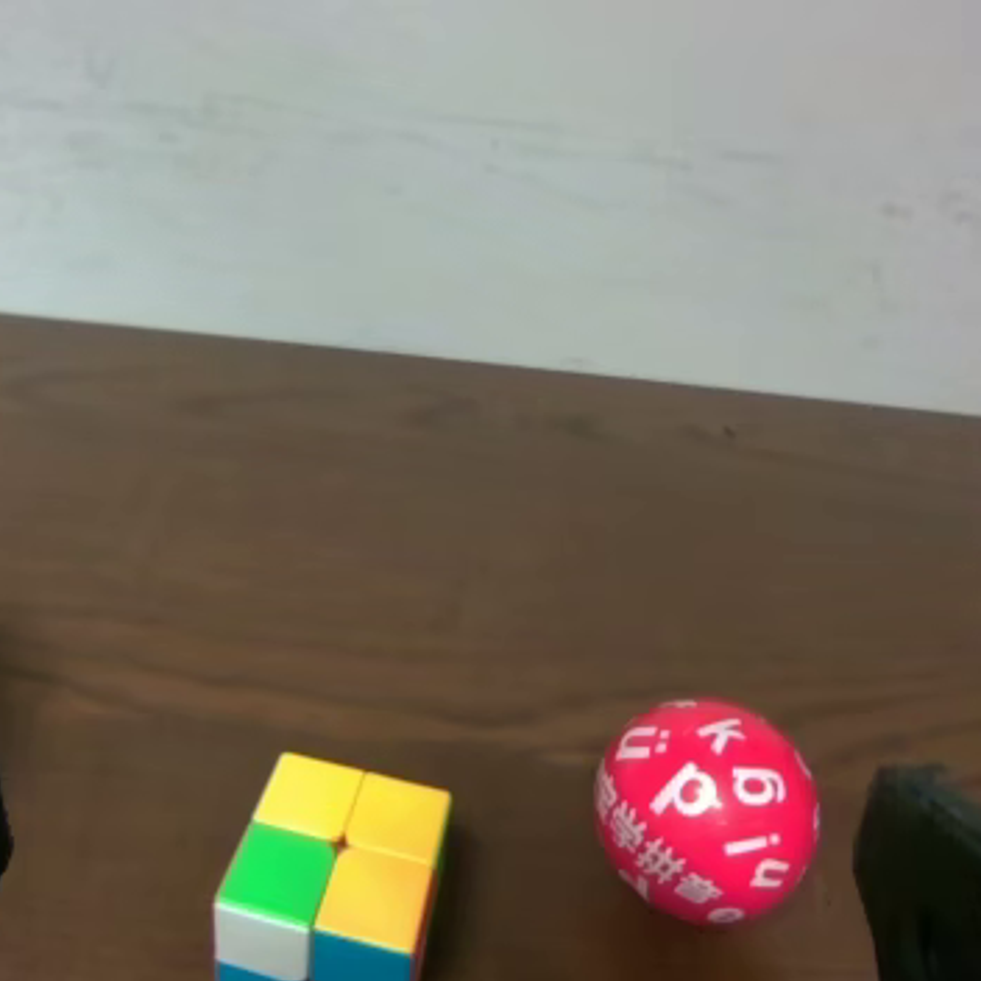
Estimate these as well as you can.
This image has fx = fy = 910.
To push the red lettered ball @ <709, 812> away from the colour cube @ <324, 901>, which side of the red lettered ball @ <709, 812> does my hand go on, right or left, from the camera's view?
left
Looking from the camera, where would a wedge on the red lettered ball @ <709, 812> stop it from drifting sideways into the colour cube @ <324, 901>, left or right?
left
